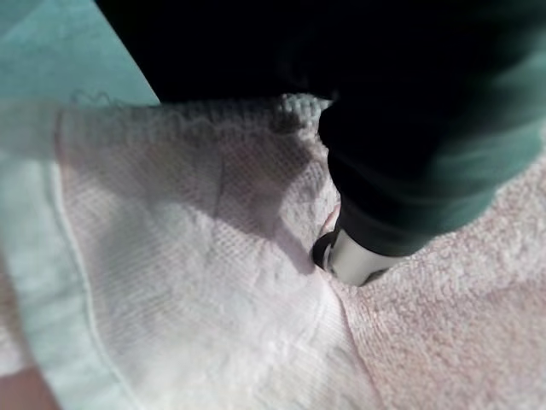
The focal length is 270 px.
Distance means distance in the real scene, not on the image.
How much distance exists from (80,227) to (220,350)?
0.272ft

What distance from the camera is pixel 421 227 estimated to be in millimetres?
67

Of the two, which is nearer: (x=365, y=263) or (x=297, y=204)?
(x=365, y=263)

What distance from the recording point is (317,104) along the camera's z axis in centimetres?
11.3

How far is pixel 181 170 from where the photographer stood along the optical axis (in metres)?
0.124

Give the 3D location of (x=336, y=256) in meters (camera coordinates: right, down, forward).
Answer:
(0.022, 0.013, 0.099)

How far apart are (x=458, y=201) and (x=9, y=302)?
0.158 meters

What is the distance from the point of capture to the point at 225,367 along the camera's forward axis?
12.4cm

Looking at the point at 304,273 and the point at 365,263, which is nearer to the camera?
the point at 365,263

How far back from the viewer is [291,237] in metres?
0.130

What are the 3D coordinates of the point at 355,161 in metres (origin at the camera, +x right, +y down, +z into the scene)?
(0.018, -0.014, 0.063)

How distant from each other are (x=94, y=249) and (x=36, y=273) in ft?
0.070

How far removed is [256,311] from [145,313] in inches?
1.91

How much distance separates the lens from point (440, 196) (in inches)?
2.17

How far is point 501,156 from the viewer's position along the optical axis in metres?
0.049

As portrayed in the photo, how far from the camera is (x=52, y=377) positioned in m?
0.108
